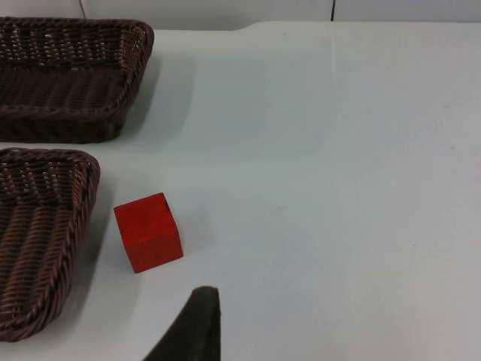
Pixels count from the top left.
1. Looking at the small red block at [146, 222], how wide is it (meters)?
0.048 meters
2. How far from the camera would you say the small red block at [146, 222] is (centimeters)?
41.8 centimeters
